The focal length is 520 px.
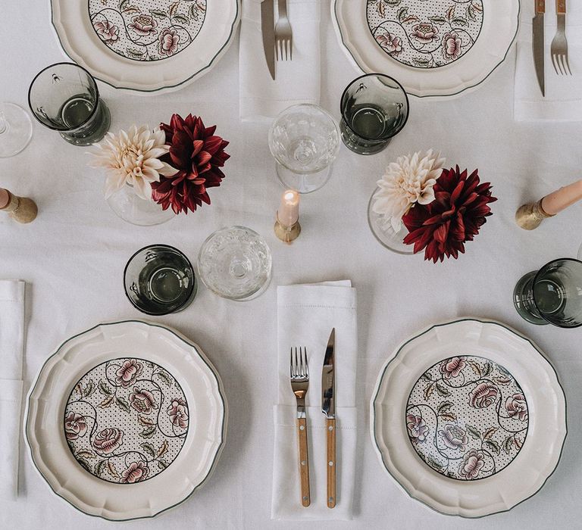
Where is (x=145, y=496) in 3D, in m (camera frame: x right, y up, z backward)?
(-0.25, -0.39, -0.88)

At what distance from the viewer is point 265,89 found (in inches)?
38.0

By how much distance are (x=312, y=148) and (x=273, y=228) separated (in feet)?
0.54

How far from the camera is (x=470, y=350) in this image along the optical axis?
36.3 inches

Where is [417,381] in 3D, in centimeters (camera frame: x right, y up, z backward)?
(22, -21, -92)

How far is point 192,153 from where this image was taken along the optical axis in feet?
2.54

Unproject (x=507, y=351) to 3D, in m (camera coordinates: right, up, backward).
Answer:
(0.38, -0.15, -0.92)

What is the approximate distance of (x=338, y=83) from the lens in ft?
3.23

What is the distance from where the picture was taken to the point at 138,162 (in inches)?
30.2

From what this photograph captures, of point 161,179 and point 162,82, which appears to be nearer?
point 161,179

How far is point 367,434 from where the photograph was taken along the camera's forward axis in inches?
36.5

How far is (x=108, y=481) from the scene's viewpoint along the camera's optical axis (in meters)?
0.89

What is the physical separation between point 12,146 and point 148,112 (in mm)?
256

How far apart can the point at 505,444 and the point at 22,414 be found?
85cm

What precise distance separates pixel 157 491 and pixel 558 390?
0.72 meters

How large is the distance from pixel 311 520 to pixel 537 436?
0.42 metres

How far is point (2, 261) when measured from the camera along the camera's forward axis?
3.08ft

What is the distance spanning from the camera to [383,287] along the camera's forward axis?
0.96 metres

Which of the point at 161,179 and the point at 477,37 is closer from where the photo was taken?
the point at 161,179

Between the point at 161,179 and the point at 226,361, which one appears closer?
the point at 161,179

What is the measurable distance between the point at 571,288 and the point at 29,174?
1.00 m
